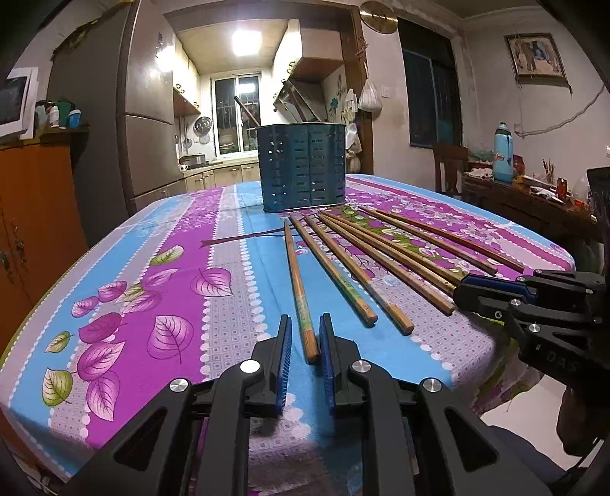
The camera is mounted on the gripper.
Give me the range from the camera to the utensil holder at (303, 168). (in centimetres) Tell me briefly. -> 34.7 centimetres.
How far is the point at (438, 190) from me, looking through this camera (centimetres)? Tell me briefly. -> Depth: 175.5 centimetres.
What's the depth of the tablecloth at (160, 290) in this frame (centimetres)? Answer in a sentence. -> The depth is 17.6 centimetres.
Is it the point at (114, 353) or the point at (429, 192) that's farther from the camera? Answer in a sentence. -> The point at (429, 192) is farther.
Say the depth of the point at (208, 87). (in centimetres) Answer in a sentence. -> Its depth is about 266.5 centimetres.
Depth of the point at (156, 193) from the viewer (centimetres)? Tell me briefly. -> Roughly 89.1 centimetres from the viewpoint.
Could you estimate how far the point at (456, 107) is from the camera (centimetres)? Tell me briefly. -> 161.5 centimetres or so.
If I'm looking through this camera, how far away is the point at (360, 99) (centimetres)? Answer in a sentence. -> It's 132.5 centimetres away.
